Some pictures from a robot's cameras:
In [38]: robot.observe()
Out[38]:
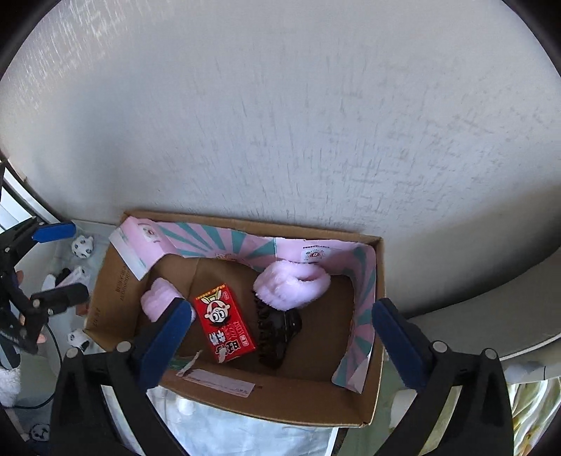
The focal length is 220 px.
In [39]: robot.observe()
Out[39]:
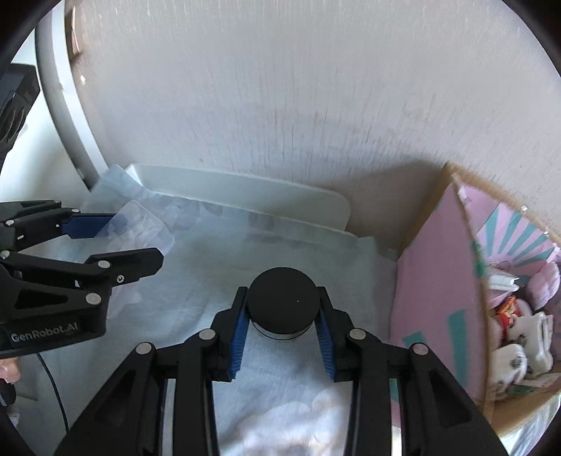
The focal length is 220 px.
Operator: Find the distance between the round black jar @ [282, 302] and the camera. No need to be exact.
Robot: Approx. 10 cm
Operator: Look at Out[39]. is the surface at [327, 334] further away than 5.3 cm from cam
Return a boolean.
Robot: True
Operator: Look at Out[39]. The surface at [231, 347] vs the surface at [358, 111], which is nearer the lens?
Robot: The surface at [231, 347]
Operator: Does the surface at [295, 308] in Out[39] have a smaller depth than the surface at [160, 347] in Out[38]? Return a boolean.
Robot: False
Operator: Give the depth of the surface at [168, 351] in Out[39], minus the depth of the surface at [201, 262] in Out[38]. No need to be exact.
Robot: -22 cm
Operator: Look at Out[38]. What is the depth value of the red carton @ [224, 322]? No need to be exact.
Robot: Approx. 23 cm
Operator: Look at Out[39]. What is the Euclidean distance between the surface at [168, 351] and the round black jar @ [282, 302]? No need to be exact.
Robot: Approx. 6 cm
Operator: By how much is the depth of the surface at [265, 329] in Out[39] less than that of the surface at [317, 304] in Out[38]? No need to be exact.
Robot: 15 cm
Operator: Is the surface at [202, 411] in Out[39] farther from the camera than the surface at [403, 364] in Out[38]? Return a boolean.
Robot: False
